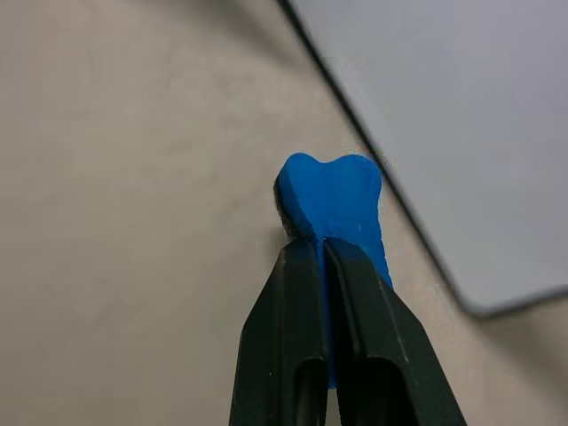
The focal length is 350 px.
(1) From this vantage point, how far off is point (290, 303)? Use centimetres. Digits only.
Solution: 6.8
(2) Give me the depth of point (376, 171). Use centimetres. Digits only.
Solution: 12.5
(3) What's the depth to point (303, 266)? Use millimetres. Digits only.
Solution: 77
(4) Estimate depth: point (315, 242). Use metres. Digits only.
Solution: 0.106
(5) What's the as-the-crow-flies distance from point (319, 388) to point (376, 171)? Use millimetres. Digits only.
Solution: 82
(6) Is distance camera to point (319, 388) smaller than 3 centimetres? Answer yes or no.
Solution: no
